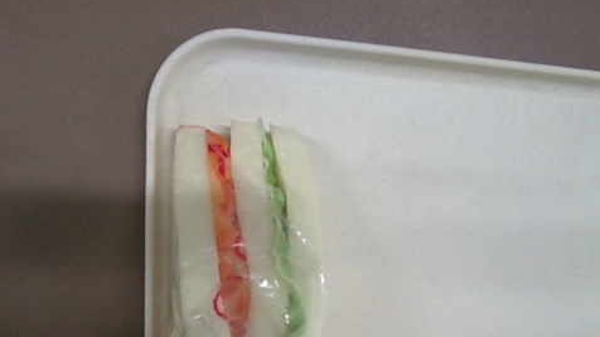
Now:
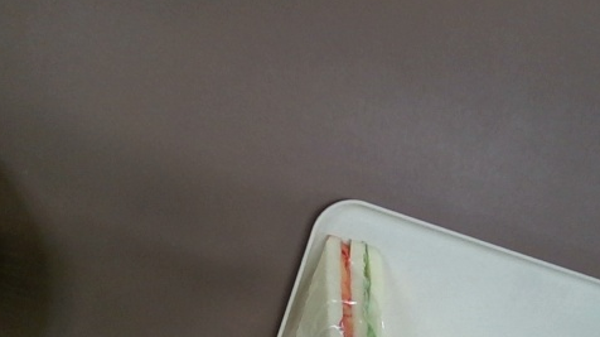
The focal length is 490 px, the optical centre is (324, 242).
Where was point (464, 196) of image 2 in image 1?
out of view
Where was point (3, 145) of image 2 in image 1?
out of view
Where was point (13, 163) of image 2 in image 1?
out of view
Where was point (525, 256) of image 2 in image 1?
[575, 76]
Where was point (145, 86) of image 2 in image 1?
out of view
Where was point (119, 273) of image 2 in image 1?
out of view
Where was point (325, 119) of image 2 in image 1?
out of view
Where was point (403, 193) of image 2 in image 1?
out of view
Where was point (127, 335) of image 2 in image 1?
out of view
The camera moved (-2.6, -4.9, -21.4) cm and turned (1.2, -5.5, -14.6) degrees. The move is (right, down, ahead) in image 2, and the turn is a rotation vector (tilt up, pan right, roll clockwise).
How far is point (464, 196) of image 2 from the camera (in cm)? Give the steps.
In image 1: out of view, so can't triangulate
Estimated depth ≈ 41.3 cm
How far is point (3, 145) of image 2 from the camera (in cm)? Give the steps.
In image 1: out of view, so can't triangulate
Estimated depth ≈ 39.9 cm
